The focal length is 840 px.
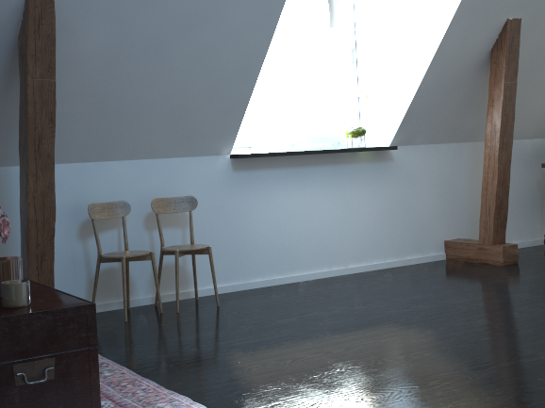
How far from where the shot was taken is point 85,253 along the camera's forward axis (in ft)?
17.4

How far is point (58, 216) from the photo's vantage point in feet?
17.0

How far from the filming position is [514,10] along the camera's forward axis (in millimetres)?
6138

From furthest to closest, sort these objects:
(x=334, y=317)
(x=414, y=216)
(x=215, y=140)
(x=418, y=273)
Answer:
1. (x=414, y=216)
2. (x=418, y=273)
3. (x=215, y=140)
4. (x=334, y=317)

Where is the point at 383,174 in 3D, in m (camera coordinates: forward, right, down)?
(6.56, 0.87, -0.23)

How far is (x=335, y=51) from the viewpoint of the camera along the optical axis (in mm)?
22663

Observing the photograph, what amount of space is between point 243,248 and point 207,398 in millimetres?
2589

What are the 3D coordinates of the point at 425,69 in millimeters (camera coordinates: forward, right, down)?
(6164, 1139, -1002)

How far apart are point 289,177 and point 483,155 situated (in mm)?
1994

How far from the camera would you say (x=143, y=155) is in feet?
17.9

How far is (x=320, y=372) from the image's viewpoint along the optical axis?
365 centimetres

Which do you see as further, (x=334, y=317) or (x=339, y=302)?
(x=339, y=302)

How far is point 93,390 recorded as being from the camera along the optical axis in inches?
110

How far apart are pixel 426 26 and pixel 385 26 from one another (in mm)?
474

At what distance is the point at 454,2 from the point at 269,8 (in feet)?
5.07

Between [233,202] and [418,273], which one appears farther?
[418,273]

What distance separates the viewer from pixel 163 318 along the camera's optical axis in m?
5.02

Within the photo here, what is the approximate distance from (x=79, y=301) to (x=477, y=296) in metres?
3.07

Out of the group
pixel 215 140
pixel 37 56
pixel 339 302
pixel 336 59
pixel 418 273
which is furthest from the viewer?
pixel 336 59

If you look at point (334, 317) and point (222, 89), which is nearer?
point (334, 317)

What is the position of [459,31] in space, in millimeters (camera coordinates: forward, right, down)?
(6019, 1362, -1255)

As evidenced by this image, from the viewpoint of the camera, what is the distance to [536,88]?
22.8 feet

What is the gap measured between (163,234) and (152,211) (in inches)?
6.8
